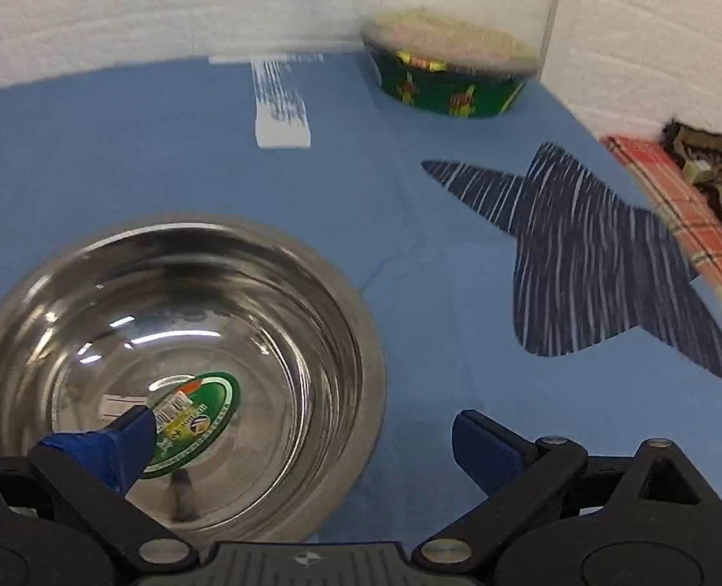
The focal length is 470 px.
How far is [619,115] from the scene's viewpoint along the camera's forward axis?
0.561 metres

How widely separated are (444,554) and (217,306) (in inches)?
6.08

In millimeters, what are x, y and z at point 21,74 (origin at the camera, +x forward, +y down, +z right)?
(405, -253, -378)

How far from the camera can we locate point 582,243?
0.914 feet

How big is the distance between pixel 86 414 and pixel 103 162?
21.4 centimetres

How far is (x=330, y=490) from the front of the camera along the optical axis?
0.403 ft

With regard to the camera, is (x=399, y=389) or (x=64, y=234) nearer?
(x=399, y=389)

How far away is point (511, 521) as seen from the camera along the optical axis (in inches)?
2.57

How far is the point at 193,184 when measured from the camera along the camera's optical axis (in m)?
0.284

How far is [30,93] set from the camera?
1.279 feet

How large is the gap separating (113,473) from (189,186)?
0.224 metres

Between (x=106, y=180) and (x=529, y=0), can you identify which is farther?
(x=529, y=0)

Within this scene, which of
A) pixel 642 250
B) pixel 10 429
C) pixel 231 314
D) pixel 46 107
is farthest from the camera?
pixel 46 107

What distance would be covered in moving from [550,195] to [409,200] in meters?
0.106

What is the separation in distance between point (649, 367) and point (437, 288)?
0.123 metres

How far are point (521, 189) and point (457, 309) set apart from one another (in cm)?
12.8

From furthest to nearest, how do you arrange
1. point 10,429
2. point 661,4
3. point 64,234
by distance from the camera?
point 661,4, point 64,234, point 10,429

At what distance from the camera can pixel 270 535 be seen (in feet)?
0.350

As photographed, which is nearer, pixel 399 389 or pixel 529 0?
pixel 399 389

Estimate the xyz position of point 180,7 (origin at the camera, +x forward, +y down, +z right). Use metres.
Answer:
(0.403, -0.293, -0.175)

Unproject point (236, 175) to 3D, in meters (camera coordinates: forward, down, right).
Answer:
(0.294, -0.076, -0.078)

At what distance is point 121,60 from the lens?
0.430 m

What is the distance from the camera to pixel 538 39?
0.478 m
